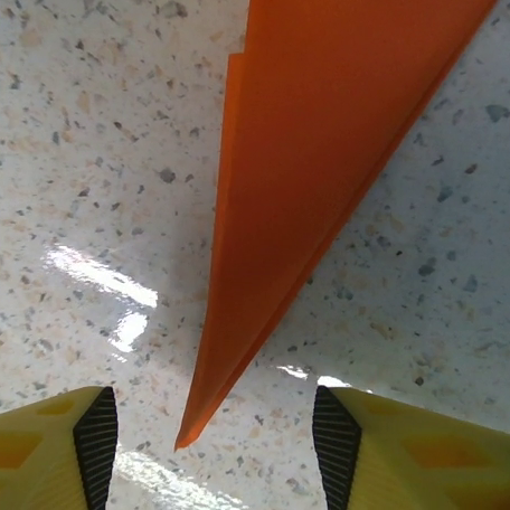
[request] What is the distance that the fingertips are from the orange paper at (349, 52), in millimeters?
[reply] 79
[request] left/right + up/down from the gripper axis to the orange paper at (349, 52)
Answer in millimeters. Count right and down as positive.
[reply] [27, -68]
